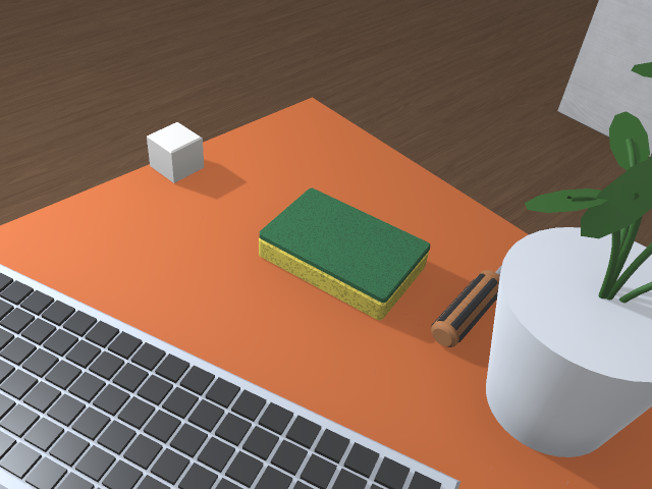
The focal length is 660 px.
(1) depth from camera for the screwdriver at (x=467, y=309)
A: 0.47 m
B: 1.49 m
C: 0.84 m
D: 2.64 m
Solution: A
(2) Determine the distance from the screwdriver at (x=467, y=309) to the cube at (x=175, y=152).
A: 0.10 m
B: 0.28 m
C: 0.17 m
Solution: B
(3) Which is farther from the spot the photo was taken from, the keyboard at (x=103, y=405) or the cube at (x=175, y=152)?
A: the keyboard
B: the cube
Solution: B
